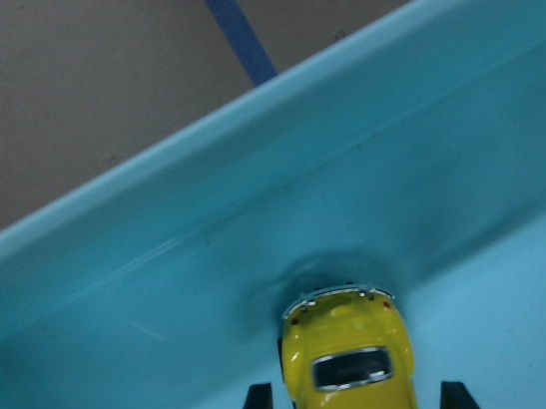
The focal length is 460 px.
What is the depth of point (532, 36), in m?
0.170
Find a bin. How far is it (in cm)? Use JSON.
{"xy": [444, 159], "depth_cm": 17.6}
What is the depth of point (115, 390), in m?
0.181
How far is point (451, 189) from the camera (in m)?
0.178
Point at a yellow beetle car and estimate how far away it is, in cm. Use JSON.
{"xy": [346, 353], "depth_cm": 15.1}
